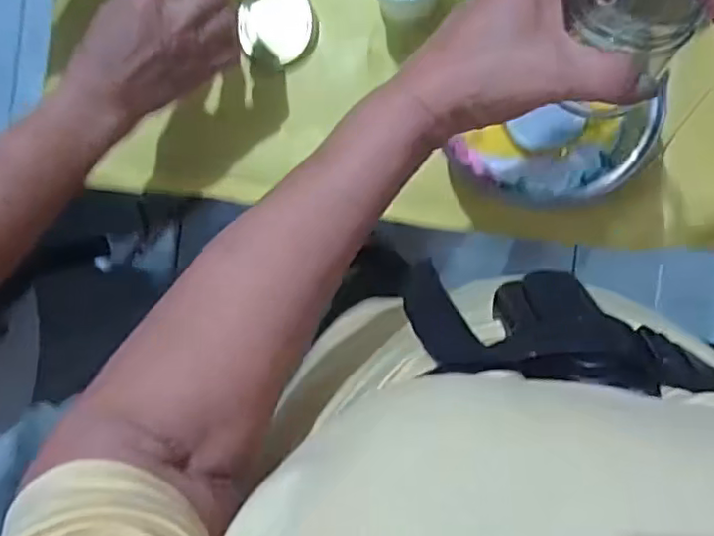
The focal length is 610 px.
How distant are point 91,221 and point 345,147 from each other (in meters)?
0.719

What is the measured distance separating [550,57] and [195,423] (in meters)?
0.232

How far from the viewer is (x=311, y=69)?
0.512 metres

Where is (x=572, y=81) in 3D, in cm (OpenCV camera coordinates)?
(10.2, -8.9, 28.0)

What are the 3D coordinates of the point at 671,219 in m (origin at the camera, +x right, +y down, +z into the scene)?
(0.251, -0.040, 0.477)

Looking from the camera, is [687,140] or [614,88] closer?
[614,88]

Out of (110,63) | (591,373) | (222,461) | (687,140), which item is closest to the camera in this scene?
(591,373)

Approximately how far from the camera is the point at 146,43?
1.286 ft

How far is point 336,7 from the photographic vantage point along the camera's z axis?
504 mm

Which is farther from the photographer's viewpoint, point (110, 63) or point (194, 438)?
point (110, 63)

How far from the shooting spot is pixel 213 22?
41.4 cm

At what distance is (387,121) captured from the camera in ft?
0.963

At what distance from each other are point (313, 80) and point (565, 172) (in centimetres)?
22.3

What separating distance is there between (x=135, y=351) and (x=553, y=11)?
25.0cm

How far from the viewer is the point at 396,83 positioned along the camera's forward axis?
0.301 meters

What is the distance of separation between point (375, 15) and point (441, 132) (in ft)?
0.833

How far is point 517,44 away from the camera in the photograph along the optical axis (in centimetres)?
28.0

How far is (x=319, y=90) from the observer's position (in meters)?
0.514

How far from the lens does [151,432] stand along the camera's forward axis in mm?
262

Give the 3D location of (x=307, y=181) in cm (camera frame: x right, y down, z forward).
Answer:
(-2.4, -4.3, 29.6)

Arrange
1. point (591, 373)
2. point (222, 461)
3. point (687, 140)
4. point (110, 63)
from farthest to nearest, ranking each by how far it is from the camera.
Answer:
1. point (687, 140)
2. point (110, 63)
3. point (222, 461)
4. point (591, 373)

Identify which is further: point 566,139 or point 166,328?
point 566,139

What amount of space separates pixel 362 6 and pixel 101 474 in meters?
0.410
